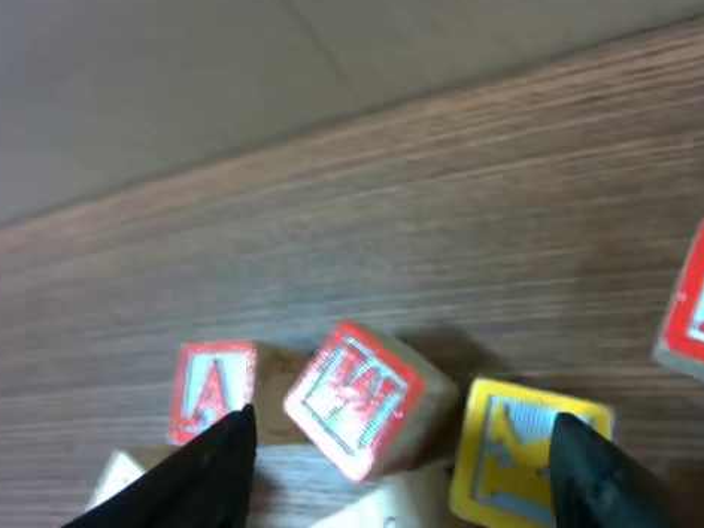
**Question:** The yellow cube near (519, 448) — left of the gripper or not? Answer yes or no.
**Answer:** no

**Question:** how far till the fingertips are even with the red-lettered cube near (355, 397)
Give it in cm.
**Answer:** roughly 2.9 cm

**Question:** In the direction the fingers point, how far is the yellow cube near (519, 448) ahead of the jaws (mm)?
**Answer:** roughly 9 mm

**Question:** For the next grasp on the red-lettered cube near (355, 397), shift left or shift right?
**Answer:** left

